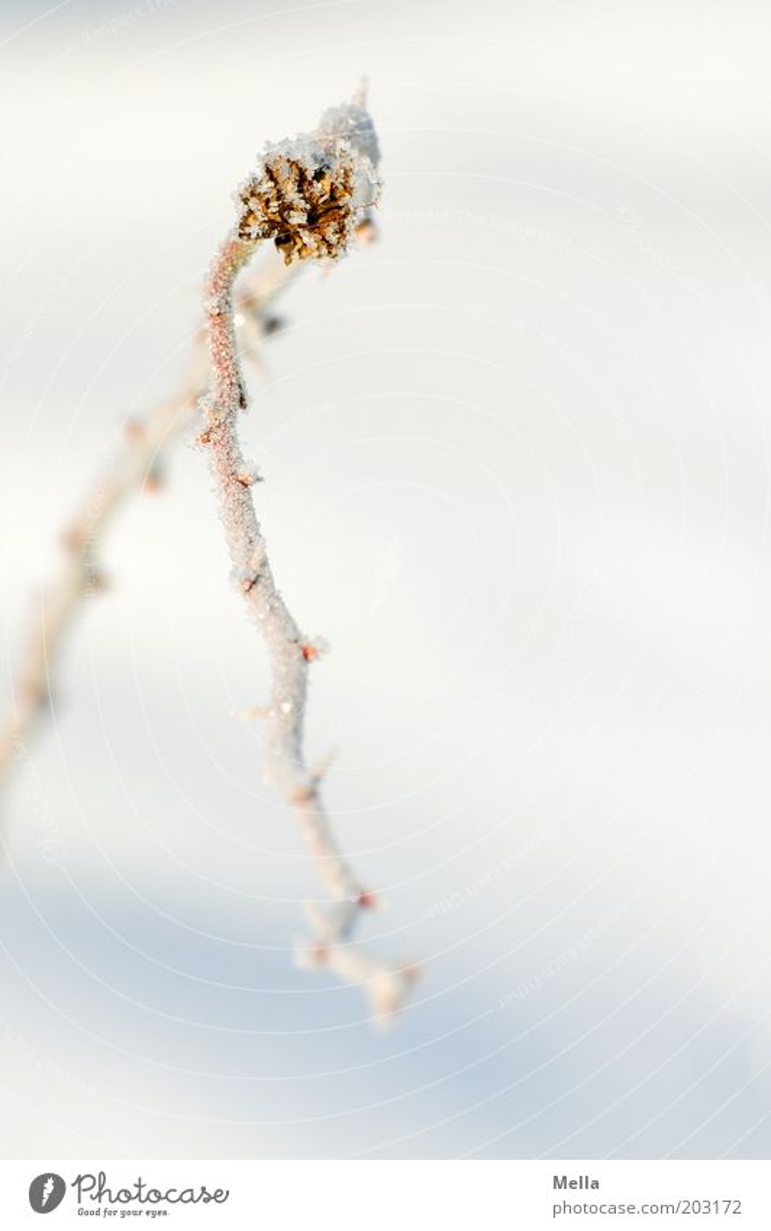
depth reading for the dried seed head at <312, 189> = 14.5 cm
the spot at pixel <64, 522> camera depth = 17.2 cm
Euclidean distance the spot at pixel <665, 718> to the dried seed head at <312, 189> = 7.7 cm
